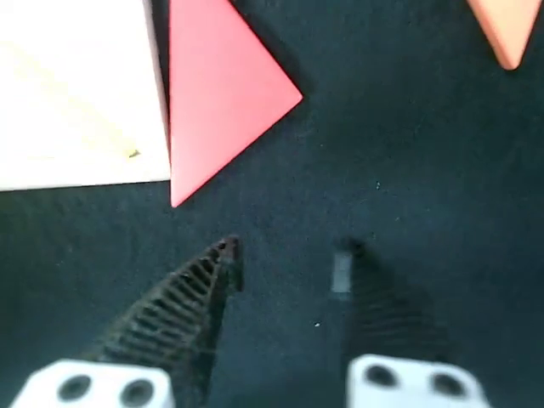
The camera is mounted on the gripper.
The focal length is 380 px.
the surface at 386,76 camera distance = 149 millimeters
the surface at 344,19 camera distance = 142 millimeters
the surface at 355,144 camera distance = 159 millimeters
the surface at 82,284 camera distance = 191 millimeters
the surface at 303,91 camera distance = 152 millimeters
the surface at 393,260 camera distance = 179 millimeters
